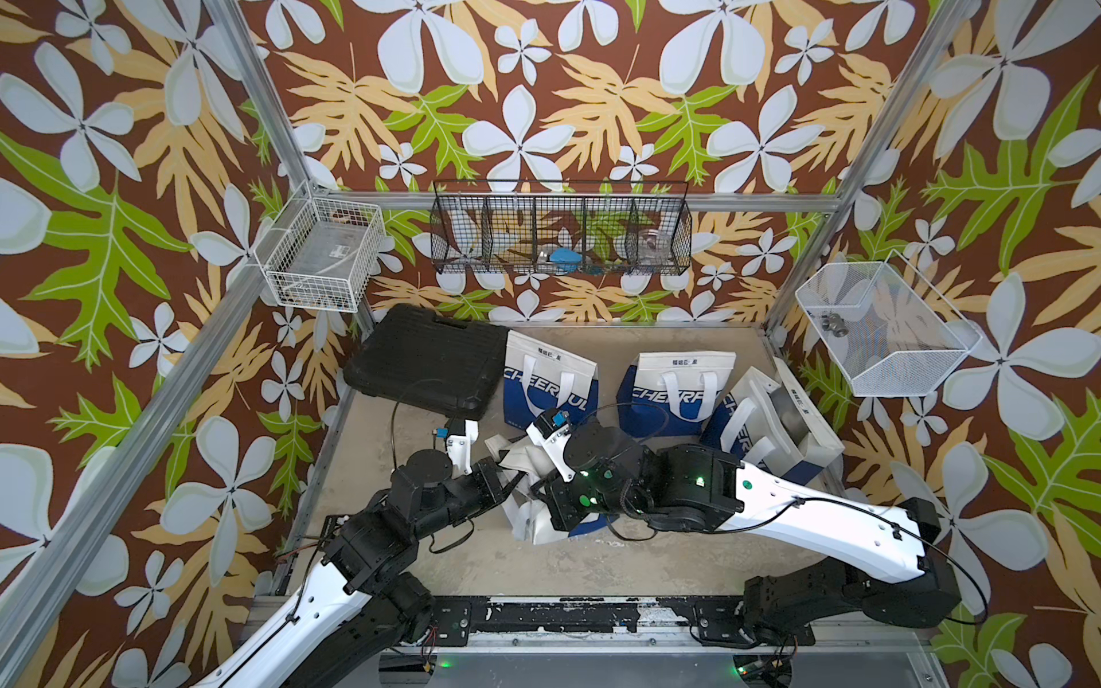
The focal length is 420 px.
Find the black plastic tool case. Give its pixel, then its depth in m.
(437, 363), 1.048 m
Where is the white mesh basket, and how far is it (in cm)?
(857, 308), 90.6 cm
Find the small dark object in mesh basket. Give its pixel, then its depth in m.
(834, 323), 0.862 m
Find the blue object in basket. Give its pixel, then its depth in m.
(566, 258), 0.964 m
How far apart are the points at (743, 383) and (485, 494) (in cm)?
54.0
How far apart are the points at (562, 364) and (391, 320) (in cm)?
58.7
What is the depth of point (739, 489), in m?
0.422
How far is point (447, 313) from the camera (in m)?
1.248
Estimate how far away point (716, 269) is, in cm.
112.9
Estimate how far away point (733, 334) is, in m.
1.223
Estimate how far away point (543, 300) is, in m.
1.215
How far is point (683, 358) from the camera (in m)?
0.833
